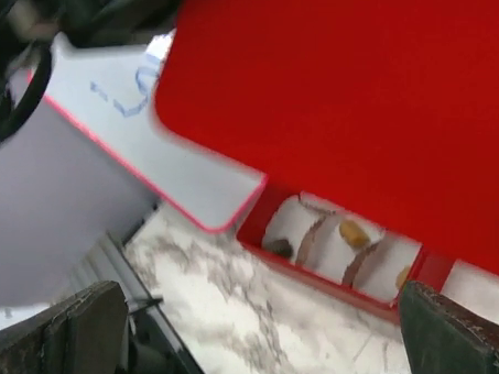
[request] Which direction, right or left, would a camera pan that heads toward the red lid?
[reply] Right.
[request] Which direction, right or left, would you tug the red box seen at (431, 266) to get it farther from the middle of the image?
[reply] Right.
